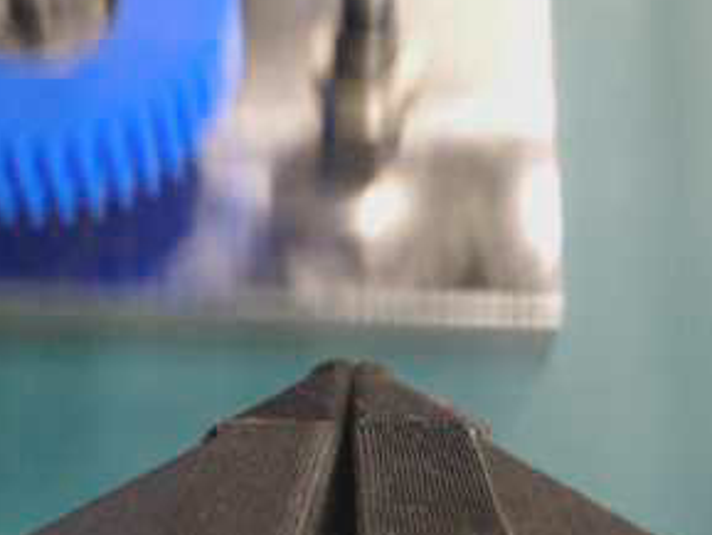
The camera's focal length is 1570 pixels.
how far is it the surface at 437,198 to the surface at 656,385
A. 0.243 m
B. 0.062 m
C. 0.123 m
B
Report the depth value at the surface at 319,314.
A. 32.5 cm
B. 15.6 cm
A
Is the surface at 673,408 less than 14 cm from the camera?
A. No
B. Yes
A
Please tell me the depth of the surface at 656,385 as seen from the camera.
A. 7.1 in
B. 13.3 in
B
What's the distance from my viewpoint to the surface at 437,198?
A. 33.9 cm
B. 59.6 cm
A
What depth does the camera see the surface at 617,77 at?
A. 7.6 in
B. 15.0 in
B
